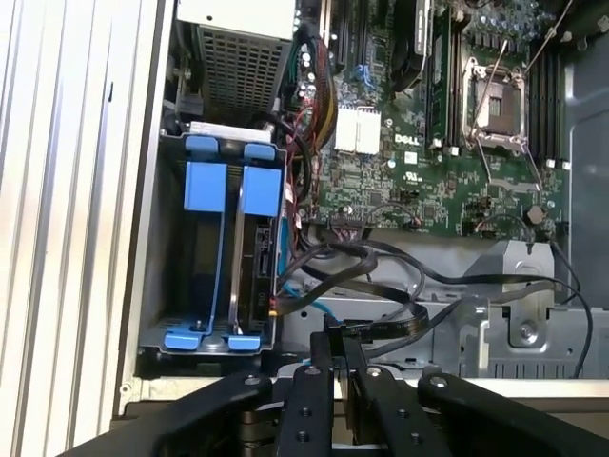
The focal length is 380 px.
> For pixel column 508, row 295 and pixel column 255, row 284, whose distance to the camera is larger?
pixel column 508, row 295
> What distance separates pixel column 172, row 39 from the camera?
19.9 cm
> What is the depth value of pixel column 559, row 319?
30.6 cm
